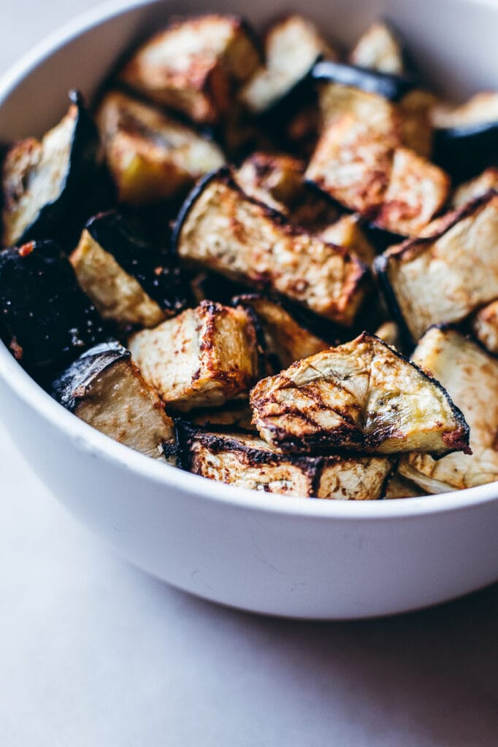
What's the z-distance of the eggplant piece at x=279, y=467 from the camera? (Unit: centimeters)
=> Roughly 21.2 cm from the viewpoint.
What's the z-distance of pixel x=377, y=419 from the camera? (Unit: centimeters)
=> Roughly 21.8 cm from the viewpoint.
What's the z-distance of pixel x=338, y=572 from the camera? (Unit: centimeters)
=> Roughly 21.2 cm from the viewpoint.
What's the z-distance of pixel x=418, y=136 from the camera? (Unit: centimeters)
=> Roughly 28.1 cm from the viewpoint.
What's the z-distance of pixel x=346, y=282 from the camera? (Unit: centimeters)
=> Roughly 24.1 cm from the viewpoint.
